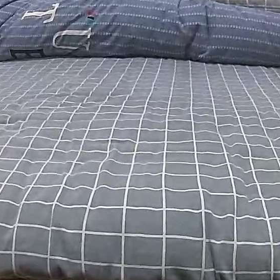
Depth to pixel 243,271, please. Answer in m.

0.340

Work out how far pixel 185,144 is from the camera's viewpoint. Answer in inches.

21.0

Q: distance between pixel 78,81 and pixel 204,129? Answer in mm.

450

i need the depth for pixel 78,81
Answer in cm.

88.6

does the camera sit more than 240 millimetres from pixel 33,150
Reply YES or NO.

YES

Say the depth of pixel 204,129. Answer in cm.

58.5

